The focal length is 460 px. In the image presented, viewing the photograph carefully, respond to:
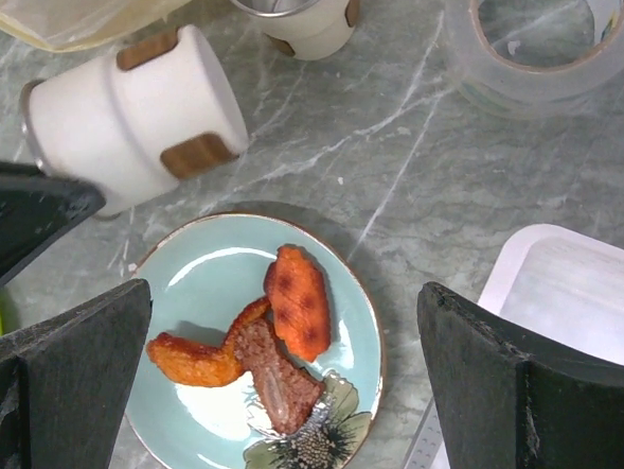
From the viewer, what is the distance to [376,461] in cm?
31.4

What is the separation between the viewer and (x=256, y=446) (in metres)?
0.324

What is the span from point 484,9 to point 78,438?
32.6cm

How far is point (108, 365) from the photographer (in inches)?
4.60

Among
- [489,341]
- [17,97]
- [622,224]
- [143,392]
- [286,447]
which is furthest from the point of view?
[17,97]

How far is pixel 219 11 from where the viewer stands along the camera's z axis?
0.349 metres

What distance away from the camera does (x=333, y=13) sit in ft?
0.898

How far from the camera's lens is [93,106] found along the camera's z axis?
0.654 feet

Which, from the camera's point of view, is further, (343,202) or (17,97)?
(17,97)

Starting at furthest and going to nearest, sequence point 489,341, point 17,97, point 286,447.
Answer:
1. point 17,97
2. point 286,447
3. point 489,341

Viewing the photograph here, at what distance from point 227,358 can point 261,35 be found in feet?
0.770

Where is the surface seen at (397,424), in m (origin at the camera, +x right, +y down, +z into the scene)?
(0.058, 0.128, 0.312)

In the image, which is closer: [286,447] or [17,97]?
[286,447]

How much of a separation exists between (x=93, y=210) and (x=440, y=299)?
168 mm

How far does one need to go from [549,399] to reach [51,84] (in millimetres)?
229

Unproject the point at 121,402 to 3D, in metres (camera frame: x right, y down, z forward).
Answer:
(-0.053, 0.046, 0.126)

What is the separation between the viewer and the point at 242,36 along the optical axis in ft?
1.128

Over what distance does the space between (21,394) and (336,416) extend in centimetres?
25.5

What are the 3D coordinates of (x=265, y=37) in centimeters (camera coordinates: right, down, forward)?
(-3.5, -14.6, 33.9)

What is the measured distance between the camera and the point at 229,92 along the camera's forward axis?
8.81 inches

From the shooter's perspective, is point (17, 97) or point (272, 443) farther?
point (17, 97)

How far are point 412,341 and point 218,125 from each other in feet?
0.633

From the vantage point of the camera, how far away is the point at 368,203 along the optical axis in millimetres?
320
